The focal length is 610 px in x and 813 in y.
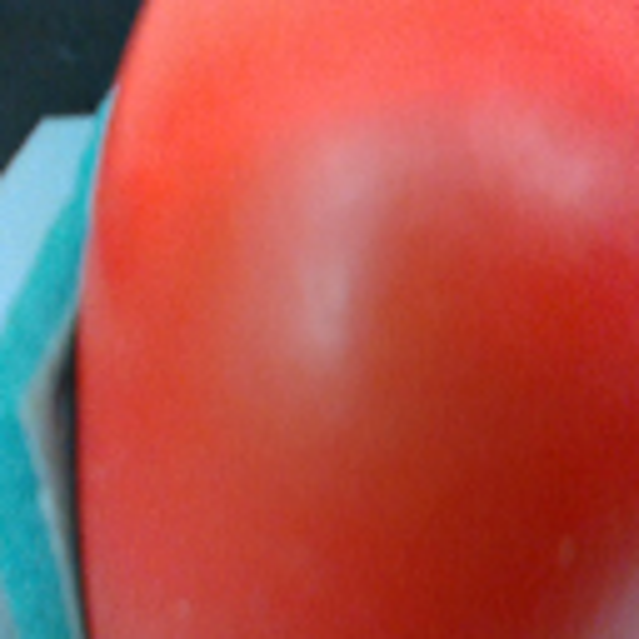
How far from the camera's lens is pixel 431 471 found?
0.04 meters

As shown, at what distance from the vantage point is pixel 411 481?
1.60 inches
